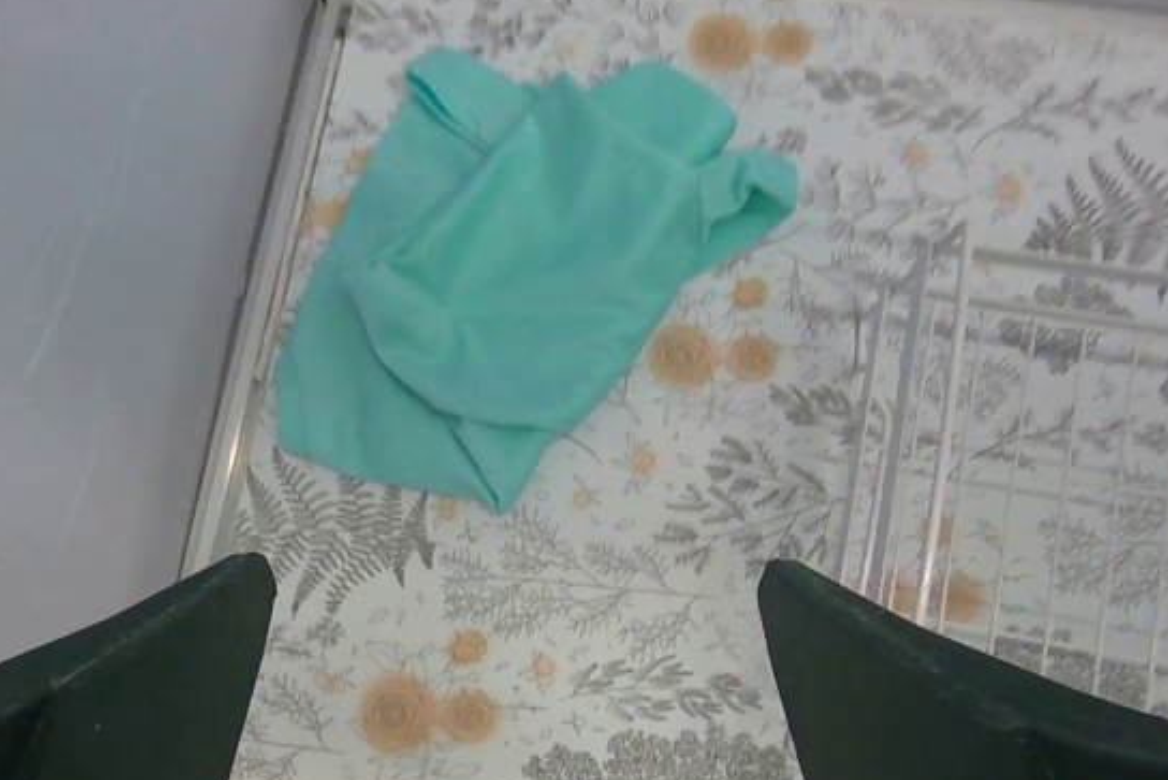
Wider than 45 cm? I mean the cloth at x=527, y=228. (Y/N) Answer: N.
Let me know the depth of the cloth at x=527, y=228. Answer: Maybe 48.7 cm.
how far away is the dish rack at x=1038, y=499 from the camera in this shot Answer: The depth is 47.3 cm.
